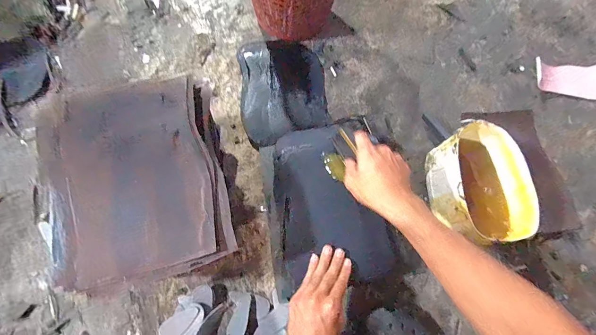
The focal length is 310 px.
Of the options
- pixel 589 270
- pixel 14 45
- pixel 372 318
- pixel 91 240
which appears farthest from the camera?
pixel 14 45

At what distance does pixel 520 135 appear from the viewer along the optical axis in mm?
663

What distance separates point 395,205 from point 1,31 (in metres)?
0.95

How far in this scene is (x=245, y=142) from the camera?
0.65 m

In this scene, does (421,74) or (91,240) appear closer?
(91,240)

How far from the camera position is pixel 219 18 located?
2.411ft

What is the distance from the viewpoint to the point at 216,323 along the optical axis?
51.6cm

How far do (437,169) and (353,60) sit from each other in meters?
0.32

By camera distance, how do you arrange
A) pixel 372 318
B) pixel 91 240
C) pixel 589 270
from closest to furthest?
pixel 91 240
pixel 372 318
pixel 589 270

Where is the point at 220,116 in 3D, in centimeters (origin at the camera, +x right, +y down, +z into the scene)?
(-17.0, -11.1, 66.9)

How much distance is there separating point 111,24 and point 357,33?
1.879ft

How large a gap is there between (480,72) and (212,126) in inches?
24.83

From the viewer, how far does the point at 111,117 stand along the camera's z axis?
1.434 feet

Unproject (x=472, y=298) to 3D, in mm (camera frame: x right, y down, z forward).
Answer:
(190, 143, 334)

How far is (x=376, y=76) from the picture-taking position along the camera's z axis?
0.70 metres

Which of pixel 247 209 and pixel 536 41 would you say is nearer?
pixel 247 209

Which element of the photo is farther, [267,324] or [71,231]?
[267,324]

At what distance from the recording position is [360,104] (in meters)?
0.68

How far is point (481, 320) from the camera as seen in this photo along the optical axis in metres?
0.33

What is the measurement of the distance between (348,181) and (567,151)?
0.56 meters

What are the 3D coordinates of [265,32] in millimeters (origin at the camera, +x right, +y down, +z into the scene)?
(-75, -313, 710)

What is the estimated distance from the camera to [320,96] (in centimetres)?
68.5

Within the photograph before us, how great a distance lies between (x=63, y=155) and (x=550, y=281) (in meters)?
0.83
